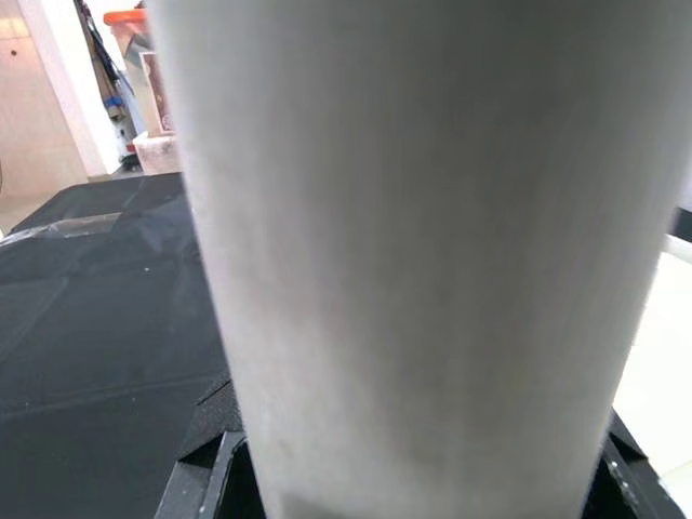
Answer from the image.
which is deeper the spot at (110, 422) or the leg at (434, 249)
Looks like the spot at (110, 422).
